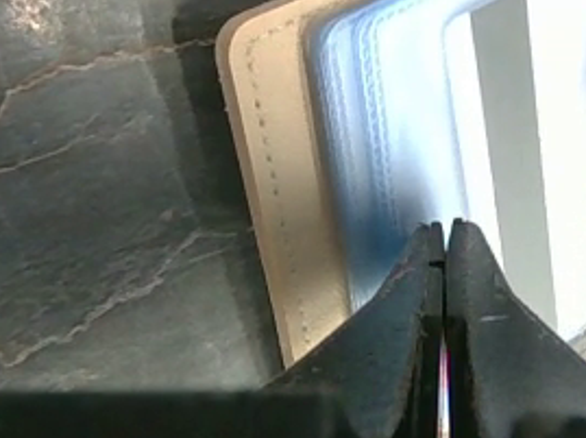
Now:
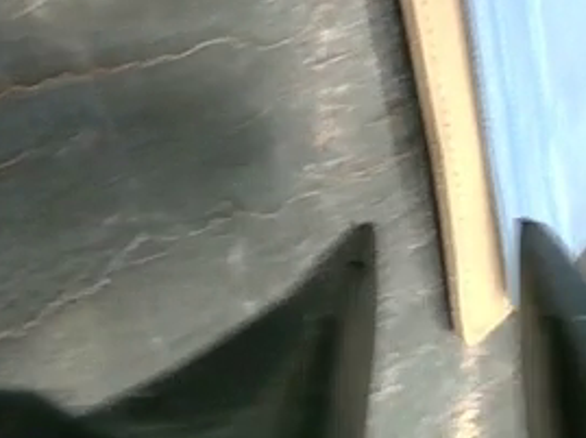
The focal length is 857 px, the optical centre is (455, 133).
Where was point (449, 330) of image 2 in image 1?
hidden
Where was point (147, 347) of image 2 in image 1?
[199, 353]
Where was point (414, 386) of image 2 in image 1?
hidden
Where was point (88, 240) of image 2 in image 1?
[140, 237]
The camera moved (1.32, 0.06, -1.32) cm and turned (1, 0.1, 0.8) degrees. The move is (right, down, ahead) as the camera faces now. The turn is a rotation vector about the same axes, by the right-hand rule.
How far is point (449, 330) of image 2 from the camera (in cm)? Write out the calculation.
Match in image 1: hidden, so can't triangulate
Depth ≈ 20.5 cm
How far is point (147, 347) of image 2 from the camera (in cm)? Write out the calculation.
Match in image 1: (199, 353)
Lens distortion: small
With the camera's turn undone = (199, 353) rotated by (-1, -0.1, -0.8) degrees = (199, 373)
Shift in x = 199 − 147 = 52 px
Pixels from centre = 199 − 455 = -256 px
Depth = (focal length × move right − pixels from centre × move ahead) ÷ shift = (857 × 1.32 − (-256) × (-1.32)) ÷ 52 = (1131.24 − 337.92) ÷ 52 = 793.32 ÷ 52 = 15.3 cm
